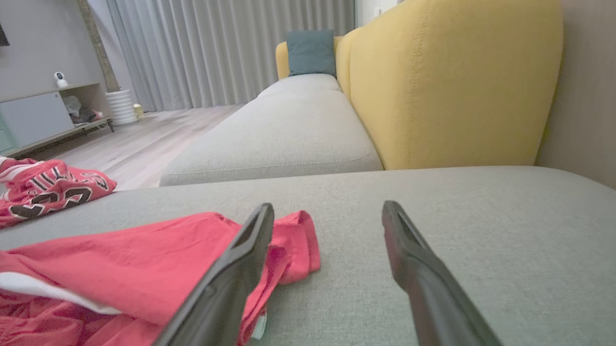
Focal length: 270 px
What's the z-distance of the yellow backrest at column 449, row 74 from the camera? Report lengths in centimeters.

About 48.2 cm

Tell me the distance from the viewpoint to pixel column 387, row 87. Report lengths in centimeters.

About 62.2 cm

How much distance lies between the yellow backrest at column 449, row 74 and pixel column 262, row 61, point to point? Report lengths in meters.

About 3.463 m

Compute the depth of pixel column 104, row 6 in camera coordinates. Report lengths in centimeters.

About 328.6 cm

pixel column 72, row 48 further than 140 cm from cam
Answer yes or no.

Yes

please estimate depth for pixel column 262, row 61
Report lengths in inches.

About 141.6 in

